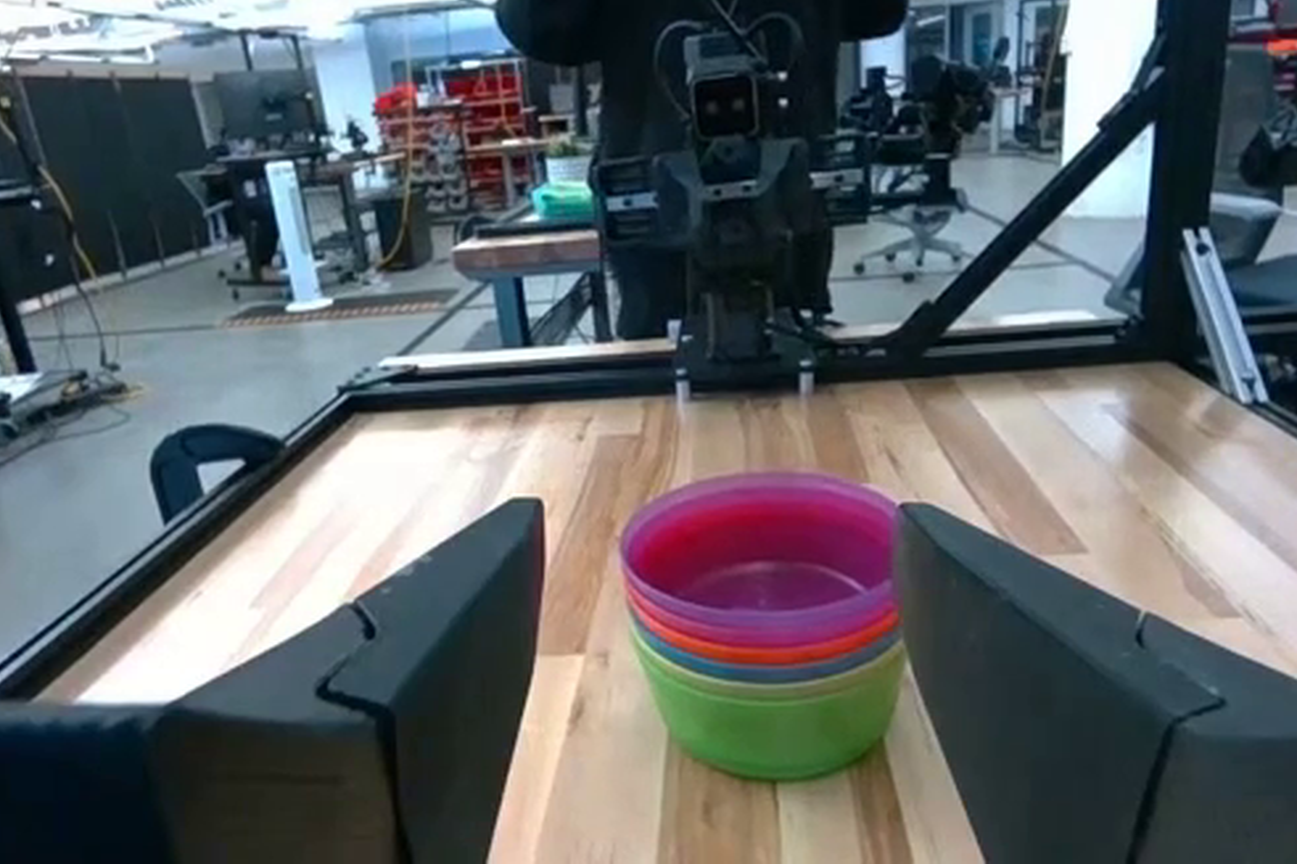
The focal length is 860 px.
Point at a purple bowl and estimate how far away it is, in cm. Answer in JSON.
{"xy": [759, 548], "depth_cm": 39.3}
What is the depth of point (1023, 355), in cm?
74.0
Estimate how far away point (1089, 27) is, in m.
4.041
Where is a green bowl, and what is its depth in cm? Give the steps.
Position in the image: (783, 741)
Edge pixels: (658, 706), (891, 716)
Span in pixels = sqrt((891 - 658)**2 + (716 - 706)**2) = 233 px
True span ~ 9.0 cm
Depth = focal length * true span / span in pixels = 860 * 9.0 / 233 = 33.2 cm
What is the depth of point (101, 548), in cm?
256.6
